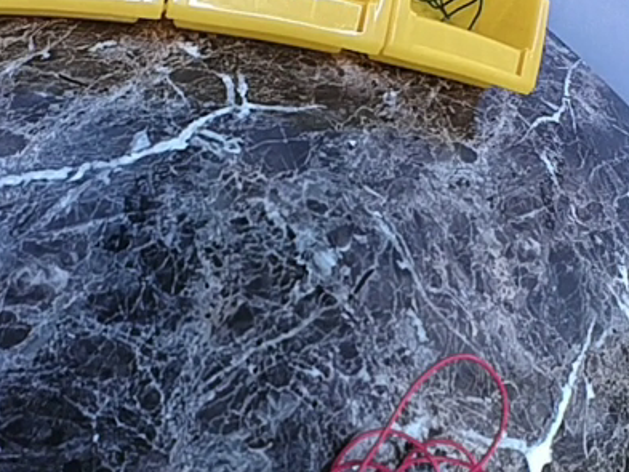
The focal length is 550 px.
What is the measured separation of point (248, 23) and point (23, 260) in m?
0.159

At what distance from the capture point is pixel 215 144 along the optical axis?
0.808 ft

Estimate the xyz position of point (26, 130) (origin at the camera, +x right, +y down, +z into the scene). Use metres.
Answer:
(-0.123, -0.046, 0.210)

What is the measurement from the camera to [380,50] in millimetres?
290

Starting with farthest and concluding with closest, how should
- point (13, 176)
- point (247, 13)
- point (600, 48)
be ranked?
point (600, 48)
point (247, 13)
point (13, 176)

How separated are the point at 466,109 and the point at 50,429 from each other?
30.2cm

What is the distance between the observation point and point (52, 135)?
0.704 feet

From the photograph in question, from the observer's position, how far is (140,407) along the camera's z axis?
0.171 metres

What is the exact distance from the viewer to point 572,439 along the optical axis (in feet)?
0.765

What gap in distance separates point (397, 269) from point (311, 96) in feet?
0.351

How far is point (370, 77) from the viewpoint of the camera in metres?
0.323

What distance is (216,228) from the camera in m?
0.222

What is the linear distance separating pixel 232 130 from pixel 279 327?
0.100 meters

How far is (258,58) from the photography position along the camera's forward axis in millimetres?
292

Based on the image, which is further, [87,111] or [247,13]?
[247,13]

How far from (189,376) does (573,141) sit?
0.339m

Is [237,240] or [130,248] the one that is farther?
[237,240]

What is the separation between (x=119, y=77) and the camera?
246 millimetres

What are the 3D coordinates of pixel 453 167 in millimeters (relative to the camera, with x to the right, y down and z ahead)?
(79, -39, 305)

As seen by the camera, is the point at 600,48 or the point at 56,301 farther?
the point at 600,48

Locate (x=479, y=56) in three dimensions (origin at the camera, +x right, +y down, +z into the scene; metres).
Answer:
(0.102, -0.109, 0.315)

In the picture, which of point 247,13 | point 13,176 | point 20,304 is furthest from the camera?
point 247,13

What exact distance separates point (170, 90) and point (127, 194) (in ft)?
0.221
